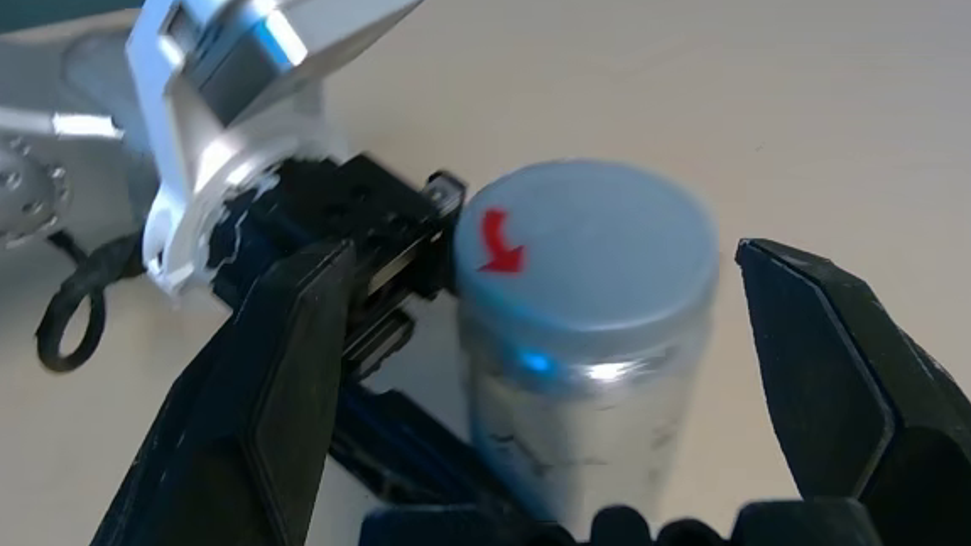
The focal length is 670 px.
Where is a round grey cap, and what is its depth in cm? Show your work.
Position in the image: (588, 257)
Edges: (456, 261), (716, 261)
Span in the image = 716 − 456 = 260 px
Actual span ≈ 4.8 cm
Distance from the camera = focal length × actual span / span in the image = 670 × 4.8 / 260 = 12.4 cm
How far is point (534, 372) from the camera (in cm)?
12.0
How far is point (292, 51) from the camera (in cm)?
13.0
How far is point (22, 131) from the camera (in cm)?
18.9
